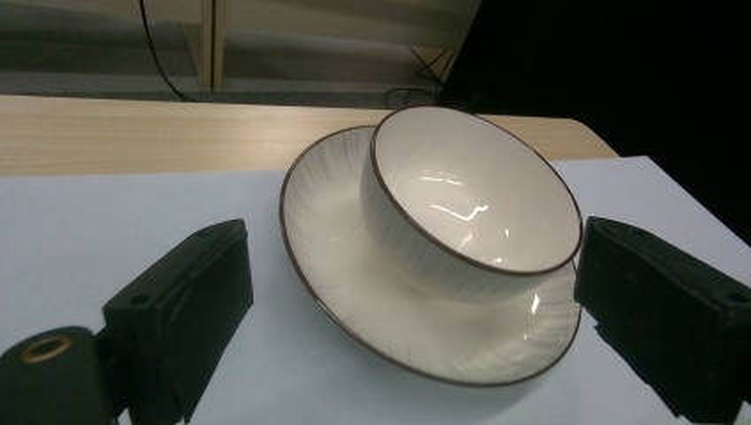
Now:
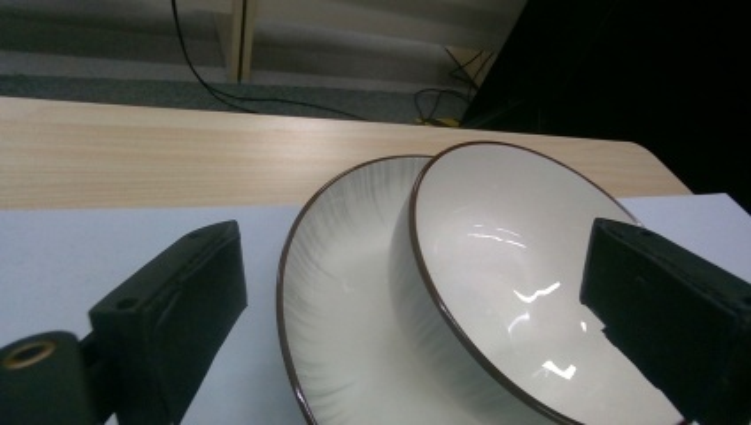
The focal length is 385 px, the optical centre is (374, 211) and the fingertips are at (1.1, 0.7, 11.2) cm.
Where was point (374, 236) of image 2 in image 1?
[349, 188]
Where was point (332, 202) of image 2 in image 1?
[314, 160]
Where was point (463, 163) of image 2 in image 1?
[409, 122]
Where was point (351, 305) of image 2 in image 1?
[335, 236]
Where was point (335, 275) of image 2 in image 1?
[321, 215]
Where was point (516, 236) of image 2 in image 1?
[455, 177]
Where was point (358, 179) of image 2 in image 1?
[334, 143]
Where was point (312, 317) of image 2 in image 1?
[307, 241]
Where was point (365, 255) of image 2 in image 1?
[343, 202]
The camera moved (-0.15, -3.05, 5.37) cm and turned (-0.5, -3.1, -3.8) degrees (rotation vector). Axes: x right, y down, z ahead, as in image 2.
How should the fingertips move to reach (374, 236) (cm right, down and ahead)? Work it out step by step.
Same point in image 1: (349, 188)
Lens distortion: small
Without the rotation = (349, 188) rotated by (0.5, 3.1, 3.8) degrees = (372, 184)
Disparity in y = 184 - 236 = -52 px
Pixels from centre = 184 - 211 = -27 px
Depth = (focal length * move down - pixels from centre * move ahead) / disparity = (385 * (-3.05) - (-27) * 5.37) / (-52) = (-1174.25 - (-144.99)) / (-52) = -1029.26 / (-52) = 19.8 cm
Right of the camera = (x - centre x) * depth / focal length = (374 - 374) * 19.8 / 385 = 0.0 cm
Down from the camera = (y - centre y) * depth / focal length = (236 - 211) * 19.8 / 385 = 1.3 cm
Offset = (right, down, depth) - fingertips = (0.0, 1.3, 19.8) - (1.1, 0.7, 11.2) = (-1.1, 0.6, 8.6) cm
Is that point where the fingertips would close? no
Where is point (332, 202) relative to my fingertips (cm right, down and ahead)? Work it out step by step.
Same point in image 1: (314, 160)
Lens distortion: small
Without the rotation = (314, 160) rotated by (0.5, 3.1, 3.8) degrees = (339, 154)
Disparity in y = 154 - 202 = -48 px
Pixels from centre = 154 - 211 = -57 px
Depth = (focal length * move down - pixels from centre * move ahead) / disparity = (385 * (-3.05) - (-57) * 5.37) / (-48) = (-1174.25 - (-306.09)) / (-48) = -868.16 / (-48) = 18.1 cm
Right of the camera = (x - centre x) * depth / focal length = (332 - 374) * 18.1 / 385 = -2.0 cm
Down from the camera = (y - centre y) * depth / focal length = (202 - 211) * 18.1 / 385 = -0.4 cm
Offset = (right, down, depth) - fingertips = (-2.0, -0.4, 18.1) - (1.1, 0.7, 11.2) = (-3.1, -1.1, 6.9) cm
Is that point where the fingertips would close? no
